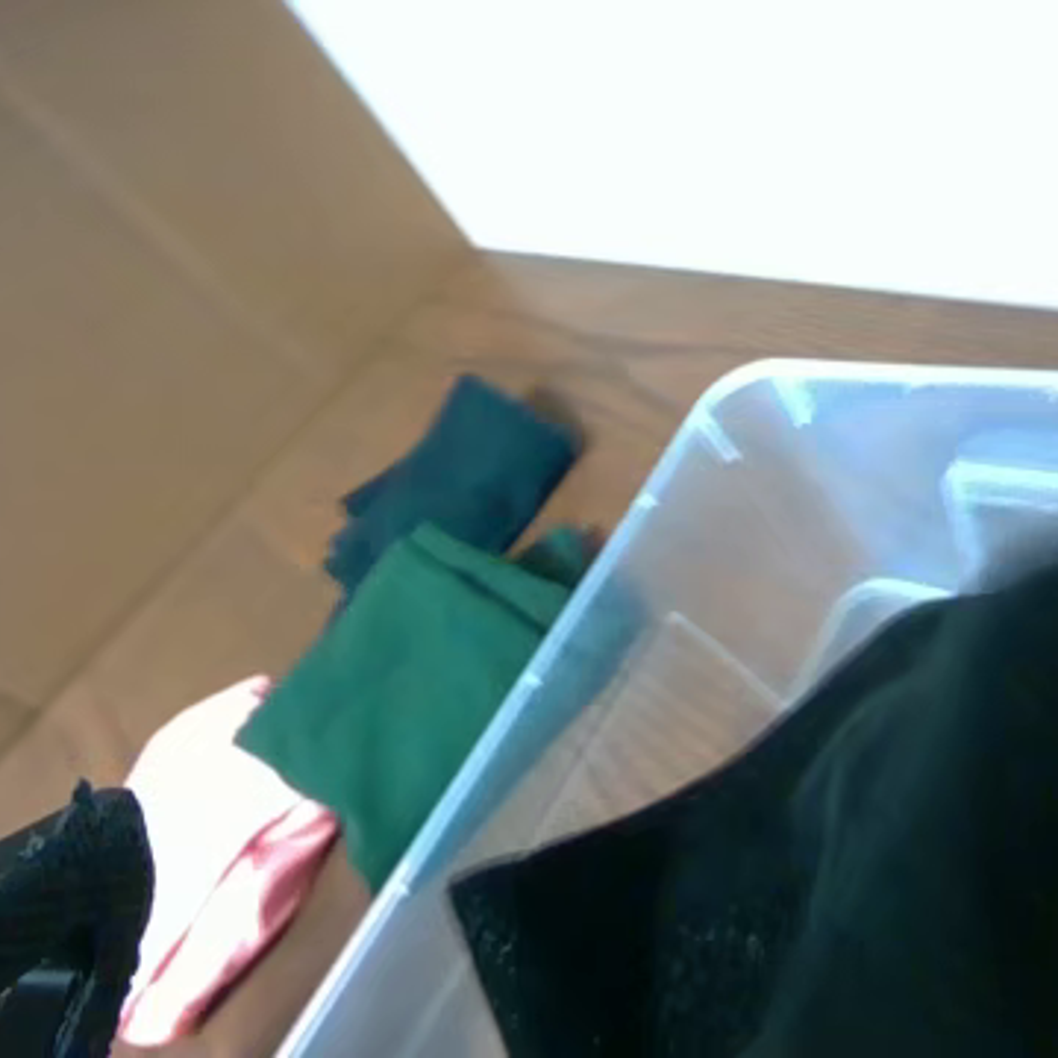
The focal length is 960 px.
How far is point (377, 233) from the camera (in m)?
0.89
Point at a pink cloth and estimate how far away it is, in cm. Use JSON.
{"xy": [239, 836], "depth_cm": 50.9}
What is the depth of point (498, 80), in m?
0.68
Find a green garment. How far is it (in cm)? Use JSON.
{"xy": [365, 730], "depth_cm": 48.0}
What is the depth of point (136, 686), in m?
0.77
